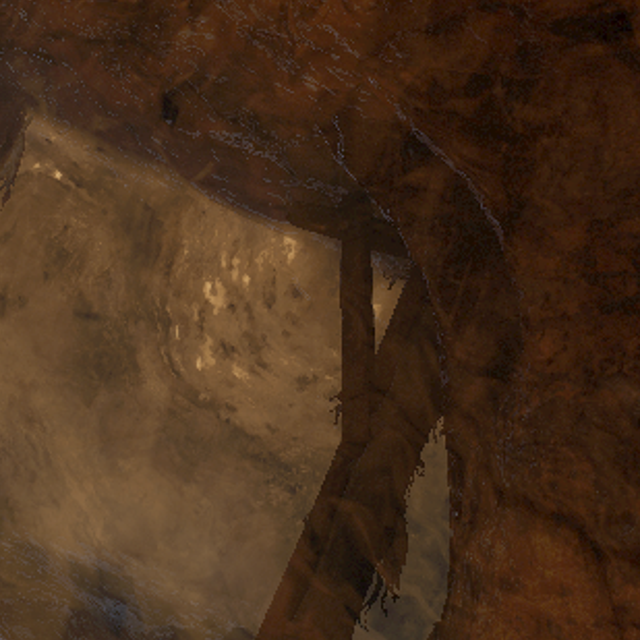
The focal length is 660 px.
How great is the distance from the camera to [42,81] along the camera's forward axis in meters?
6.14

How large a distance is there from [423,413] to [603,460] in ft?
4.53

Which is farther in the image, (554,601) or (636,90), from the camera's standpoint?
(554,601)

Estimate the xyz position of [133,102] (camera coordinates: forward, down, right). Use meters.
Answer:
(5.37, -1.89, -1.62)

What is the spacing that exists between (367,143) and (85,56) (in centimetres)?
247

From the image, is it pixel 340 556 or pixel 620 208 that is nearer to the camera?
pixel 620 208

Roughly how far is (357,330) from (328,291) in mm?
3890

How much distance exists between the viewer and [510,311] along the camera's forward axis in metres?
4.19

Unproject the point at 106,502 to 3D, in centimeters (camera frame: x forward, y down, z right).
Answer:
(885, 237, -288)

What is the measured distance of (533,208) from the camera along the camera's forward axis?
3503mm

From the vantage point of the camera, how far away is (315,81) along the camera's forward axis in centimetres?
397

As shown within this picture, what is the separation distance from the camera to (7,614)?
18.7 feet

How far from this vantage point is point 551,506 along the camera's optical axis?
3464mm

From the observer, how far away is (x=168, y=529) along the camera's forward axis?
9.41 meters

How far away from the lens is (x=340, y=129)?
14.5 feet

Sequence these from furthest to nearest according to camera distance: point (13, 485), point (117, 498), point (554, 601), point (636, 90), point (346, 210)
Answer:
point (117, 498) → point (13, 485) → point (346, 210) → point (554, 601) → point (636, 90)

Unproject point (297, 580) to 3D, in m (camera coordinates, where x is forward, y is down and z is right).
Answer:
(4.66, 1.68, -0.20)

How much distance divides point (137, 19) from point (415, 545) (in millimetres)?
8037

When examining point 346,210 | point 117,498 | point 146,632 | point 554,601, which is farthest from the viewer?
point 117,498

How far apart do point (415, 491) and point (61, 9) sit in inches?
308

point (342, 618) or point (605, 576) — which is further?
point (342, 618)

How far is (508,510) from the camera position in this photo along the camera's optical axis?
3.72 meters

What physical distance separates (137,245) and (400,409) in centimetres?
533
